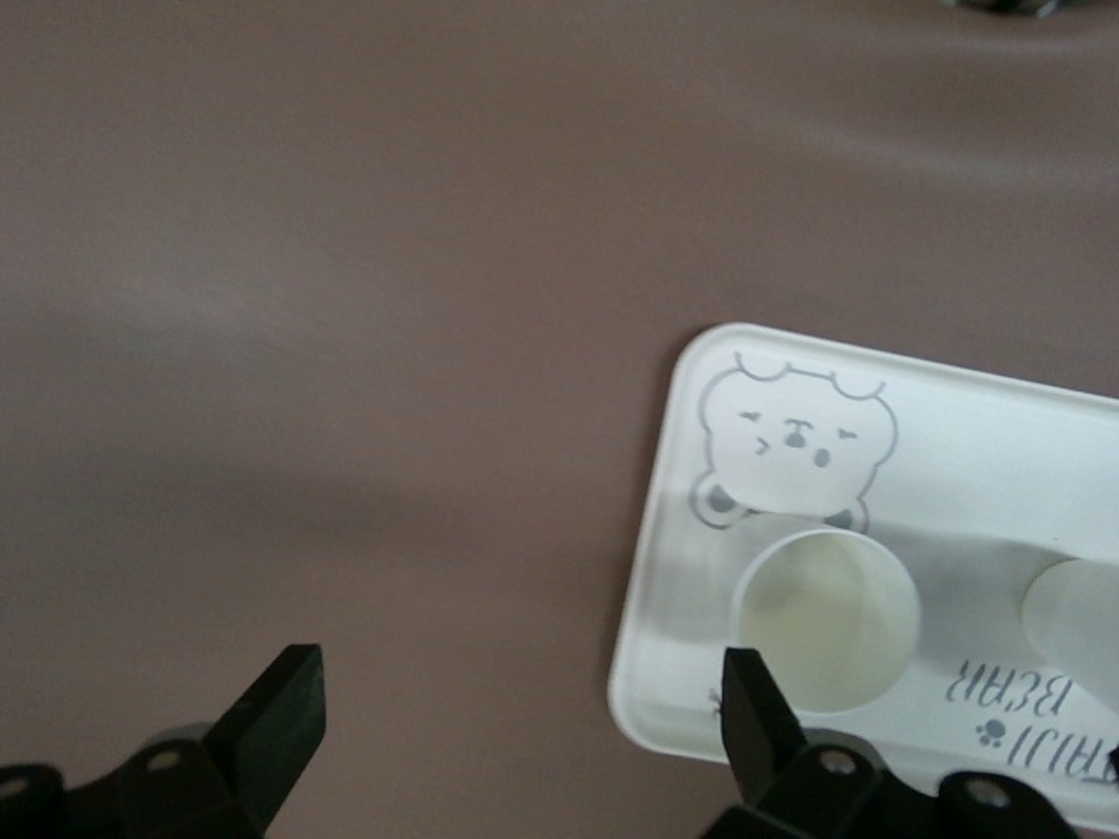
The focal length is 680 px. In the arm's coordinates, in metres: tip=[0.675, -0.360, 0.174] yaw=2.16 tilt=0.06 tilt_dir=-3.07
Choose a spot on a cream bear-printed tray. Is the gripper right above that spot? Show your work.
Cream bear-printed tray: at (981, 476)
Spot straight below the gripper: (535, 536)
Error right in the image ≈ 0.231 m
Error up in the image ≈ 0.026 m
Image right, in the arm's axes = (cos(yaw), sin(yaw)) = (cos(2.16), sin(2.16)) = (-0.556, 0.831)
Image up, in the arm's axes = (-sin(yaw), cos(yaw)) = (-0.831, -0.556)
Move = error right × image right + error up × image up = 0.231 × (-0.556, 0.831) + 0.026 × (-0.831, -0.556) = (-0.150, 0.178) m
Goal = tip + move = (0.675, -0.360) + (-0.150, 0.178) = (0.525, -0.182) m
Distance to move = √((-0.150)² + 0.178²) = 0.233 m
Lined up (within 0.02 m)? 0.233 ≥ 0.02, so no
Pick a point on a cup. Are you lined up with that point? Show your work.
Cup: at (826, 602)
Spot straight below the gripper: (535, 536)
Error right in the image ≈ 0.149 m
Error up in the image ≈ -0.037 m
Image right, in the arm's axes = (cos(yaw), sin(yaw)) = (cos(2.16), sin(2.16)) = (-0.556, 0.831)
Image up, in the arm's axes = (-sin(yaw), cos(yaw)) = (-0.831, -0.556)
Move = error right × image right + error up × image up = 0.149 × (-0.556, 0.831) + (-0.037) × (-0.831, -0.556) = (-0.052, 0.144) m
Goal = tip + move = (0.675, -0.360) + (-0.052, 0.144) = (0.623, -0.216) m
Distance to move = √((-0.052)² + 0.144²) = 0.153 m
Lined up (within 0.02 m)? 0.153 ≥ 0.02, so no
